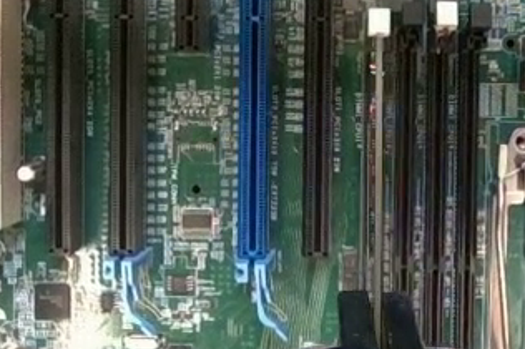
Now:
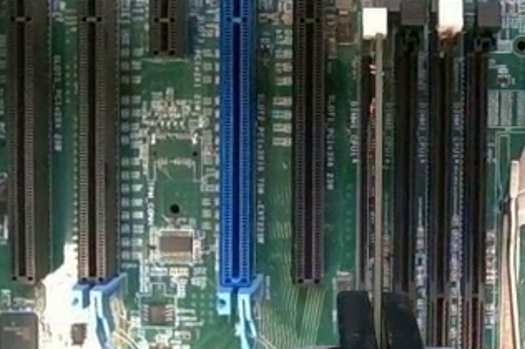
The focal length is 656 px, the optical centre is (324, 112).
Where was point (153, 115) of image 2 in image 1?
[177, 104]
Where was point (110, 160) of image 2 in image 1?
[138, 144]
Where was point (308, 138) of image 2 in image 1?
[317, 126]
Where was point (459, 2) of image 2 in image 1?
[454, 4]
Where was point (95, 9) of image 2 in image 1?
[127, 7]
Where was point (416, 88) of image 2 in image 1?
[414, 81]
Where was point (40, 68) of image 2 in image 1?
[75, 61]
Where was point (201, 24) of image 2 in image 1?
[221, 21]
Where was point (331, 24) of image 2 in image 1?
[339, 22]
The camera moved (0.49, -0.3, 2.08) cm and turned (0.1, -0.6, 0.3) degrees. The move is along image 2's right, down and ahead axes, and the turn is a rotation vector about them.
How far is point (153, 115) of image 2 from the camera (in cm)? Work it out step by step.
Match in image 1: (177, 104)
Lens distortion: small
Corrected for the turn = (177, 104) rotated by (-0.1, 0.6, -0.3) degrees = (184, 106)
Disparity in x = 184 - 153 = 31 px
Pixels from centre = 184 - 324 = -140 px
Depth = (focal length * move right - pixels from centre * move ahead) / disparity = (656 * 0.49 - (-140) * 2.08) / 31 = (321.44 - (-291.2)) / 31 = 612.64 / 31 = 19.8 cm
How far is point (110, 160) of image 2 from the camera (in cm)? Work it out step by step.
Match in image 1: (138, 144)
Lens distortion: small
Corrected for the turn = (138, 144) rotated by (-0.1, 0.6, -0.3) degrees = (146, 146)
Disparity in x = 146 - 110 = 36 px
Pixels from centre = 146 - 324 = -178 px
Depth = (focal length * move right - pixels from centre * move ahead) / disparity = (656 * 0.49 - (-178) * 2.08) / 36 = (321.44 - (-370.24)) / 36 = 691.68 / 36 = 19.2 cm
